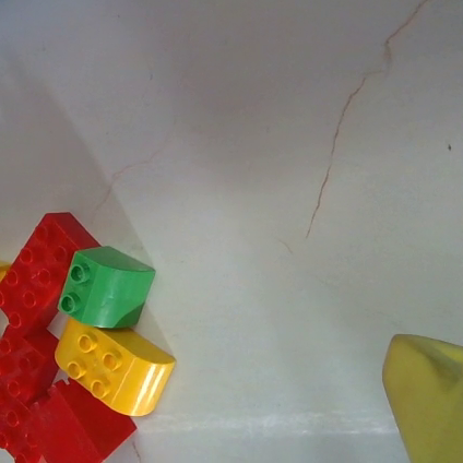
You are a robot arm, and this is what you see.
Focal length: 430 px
Q1. To centre the yellow brick at (125, 370) by trimming the frame, which side should I trim, right or left?
A1. right

Q2. If this image were mirrored left-to-right, would the small green brick at (108, 283) then be to the left or right of the red lego at (27, 294)?
A2. left

Q3. Which way, left or right, should the view swing so the shot moves off the red lego at (27, 294) and onto the small green brick at (108, 283)?
A3. right

